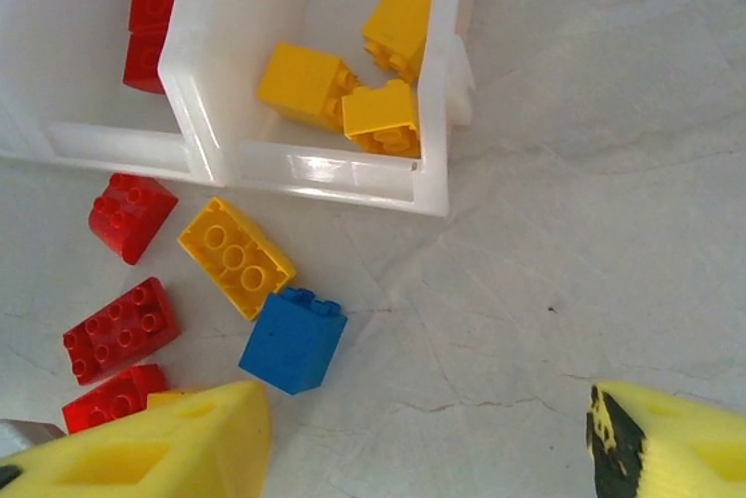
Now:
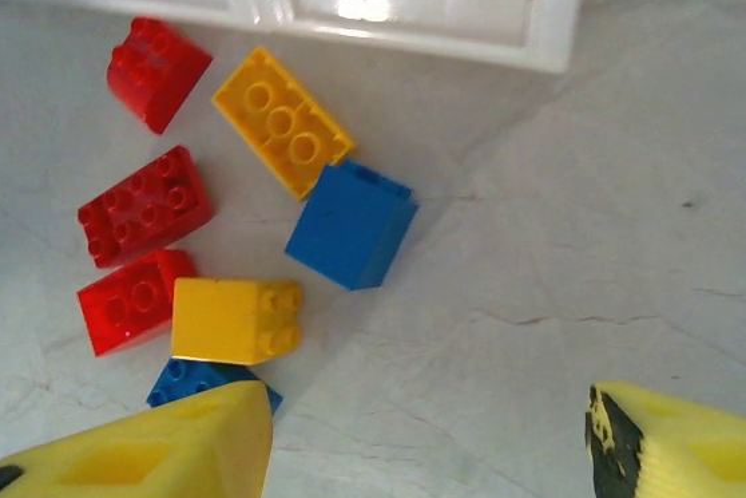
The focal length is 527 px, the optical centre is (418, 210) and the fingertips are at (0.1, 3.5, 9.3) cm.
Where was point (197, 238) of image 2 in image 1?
[166, 352]
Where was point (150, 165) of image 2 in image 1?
[126, 295]
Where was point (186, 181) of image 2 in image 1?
[157, 307]
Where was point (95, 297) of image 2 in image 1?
[78, 411]
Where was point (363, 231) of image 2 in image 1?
[300, 346]
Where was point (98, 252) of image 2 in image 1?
[81, 371]
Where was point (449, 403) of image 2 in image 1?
[379, 482]
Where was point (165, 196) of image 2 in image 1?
[139, 321]
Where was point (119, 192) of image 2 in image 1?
[100, 319]
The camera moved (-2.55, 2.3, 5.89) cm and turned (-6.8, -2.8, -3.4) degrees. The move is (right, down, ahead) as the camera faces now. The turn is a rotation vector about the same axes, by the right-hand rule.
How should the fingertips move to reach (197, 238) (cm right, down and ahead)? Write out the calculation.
Match in image 1: (166, 352)
Lens distortion: small
Without the rotation = (166, 352) rotated by (6.8, 2.8, 3.4) degrees = (196, 271)
Disparity in y = 271 - 238 = 33 px
Pixels from centre = 271 - 210 = 61 px
Depth = (focal length · move down - pixels from centre · move ahead) / disparity = (527 · 2.3 - 61 · 5.89) / 33 = (1212.1 - 359.29) / 33 = 852.81 / 33 = 25.8 cm
Right of the camera = (x - centre x) · depth / focal length = (197 - 418) · 25.8 / 527 = -10.8 cm
Down from the camera = (y - centre y) · depth / focal length = (238 - 210) · 25.8 / 527 = 1.4 cm
Offset = (right, down, depth) - fingertips = (-10.8, 1.4, 25.8) - (0.1, 3.5, 9.3) = (-10.9, -2.1, 16.5) cm
Would closing now pinch that exact spot? no
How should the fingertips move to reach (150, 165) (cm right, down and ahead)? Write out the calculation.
Match in image 1: (126, 295)
Lens distortion: small
Without the rotation = (126, 295) rotated by (6.8, 2.8, 3.4) degrees = (159, 214)
Disparity in y = 214 - 165 = 49 px
Pixels from centre = 214 - 210 = 4 px
Depth = (focal length · move down - pixels from centre · move ahead) / disparity = (527 · 2.3 - 4 · 5.89) / 49 = (1212.1 - 23.56) / 49 = 1188.54 / 49 = 24.3 cm
Right of the camera = (x - centre x) · depth / focal length = (150 - 418) · 24.3 / 527 = -12.4 cm
Down from the camera = (y - centre y) · depth / focal length = (165 - 210) · 24.3 / 527 = -2.1 cm
Offset = (right, down, depth) - fingertips = (-12.4, -2.1, 24.3) - (0.1, 3.5, 9.3) = (-12.5, -5.6, 15.0) cm
Would closing now pinch that exact spot? no
